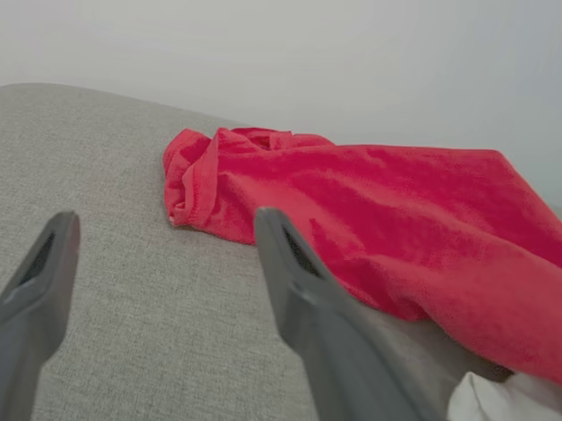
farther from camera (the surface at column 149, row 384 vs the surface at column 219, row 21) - The surface at column 219, row 21.
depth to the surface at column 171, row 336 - 9 inches.
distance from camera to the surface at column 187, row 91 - 24 inches.
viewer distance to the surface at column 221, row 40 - 22 inches.
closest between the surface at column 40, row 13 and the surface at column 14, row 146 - The surface at column 14, row 146.
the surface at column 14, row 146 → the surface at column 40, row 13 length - 12 inches.
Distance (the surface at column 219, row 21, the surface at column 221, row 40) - 1 inch.
